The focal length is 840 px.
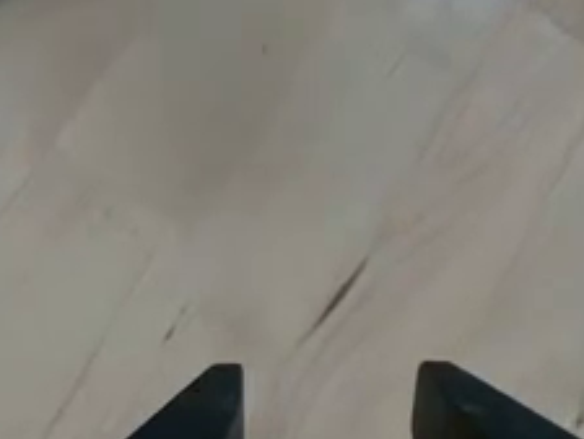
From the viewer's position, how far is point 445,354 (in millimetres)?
266

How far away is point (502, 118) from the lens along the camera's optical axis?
0.288 metres

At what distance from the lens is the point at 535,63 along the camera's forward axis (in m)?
0.295

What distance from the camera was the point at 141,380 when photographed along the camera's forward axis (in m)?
0.241

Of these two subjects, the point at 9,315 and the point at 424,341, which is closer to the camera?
the point at 9,315

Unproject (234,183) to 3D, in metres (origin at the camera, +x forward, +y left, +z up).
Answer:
(0.260, 0.018, 0.011)

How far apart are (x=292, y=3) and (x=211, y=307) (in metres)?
0.103

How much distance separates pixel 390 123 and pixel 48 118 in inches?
4.26

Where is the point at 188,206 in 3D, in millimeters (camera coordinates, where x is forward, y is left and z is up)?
(255, 32, 4)

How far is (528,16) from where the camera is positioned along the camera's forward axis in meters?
0.298

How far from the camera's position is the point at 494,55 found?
29.2 cm

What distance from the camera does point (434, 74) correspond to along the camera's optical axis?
28.5 cm

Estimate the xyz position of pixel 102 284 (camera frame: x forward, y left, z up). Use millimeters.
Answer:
(244, 56, -19)

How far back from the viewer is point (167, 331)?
0.808ft

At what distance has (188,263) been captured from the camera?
252mm

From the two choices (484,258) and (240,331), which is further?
(484,258)

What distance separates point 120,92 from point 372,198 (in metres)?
0.085

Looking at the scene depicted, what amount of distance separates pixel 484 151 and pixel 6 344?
0.535ft

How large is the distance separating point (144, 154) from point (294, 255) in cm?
5.5

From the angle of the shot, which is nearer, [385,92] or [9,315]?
[9,315]
